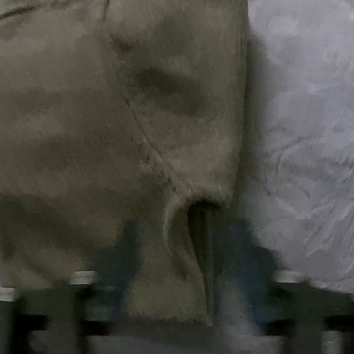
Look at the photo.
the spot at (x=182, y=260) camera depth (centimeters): 16.7
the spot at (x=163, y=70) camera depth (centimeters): 15.2
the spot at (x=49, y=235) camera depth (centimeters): 17.0
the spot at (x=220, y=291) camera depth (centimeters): 19.8
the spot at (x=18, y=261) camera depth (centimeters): 17.5
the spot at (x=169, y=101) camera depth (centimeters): 15.7
